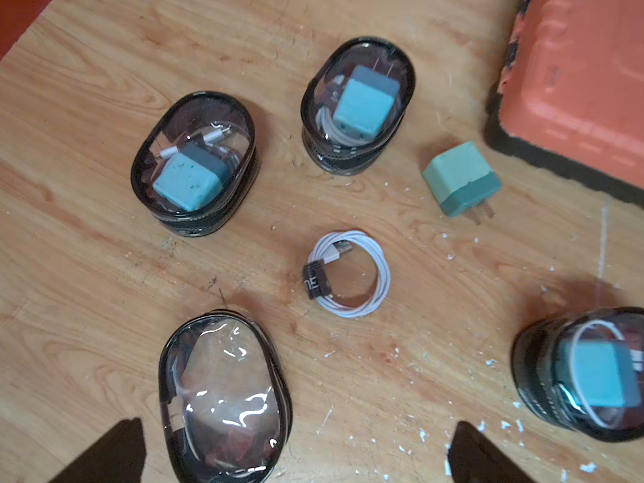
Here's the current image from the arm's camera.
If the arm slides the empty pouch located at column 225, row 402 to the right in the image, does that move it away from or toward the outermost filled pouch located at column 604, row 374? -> Toward.
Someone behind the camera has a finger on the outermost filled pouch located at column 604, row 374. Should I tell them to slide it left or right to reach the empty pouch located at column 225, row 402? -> Left.
